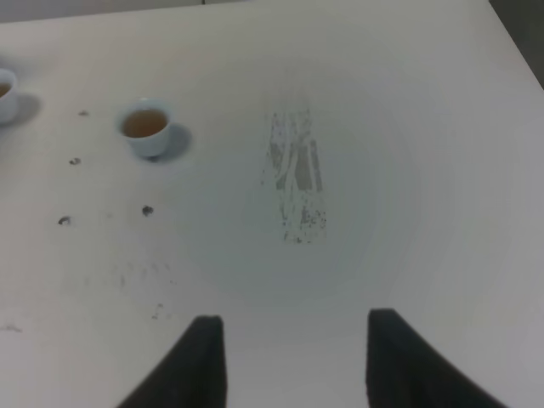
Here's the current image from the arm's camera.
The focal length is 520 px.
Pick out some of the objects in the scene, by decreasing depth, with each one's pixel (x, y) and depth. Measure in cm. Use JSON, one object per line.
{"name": "white cup", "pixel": [9, 101], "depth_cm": 54.8}
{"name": "white cup", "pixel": [152, 146], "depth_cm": 49.6}

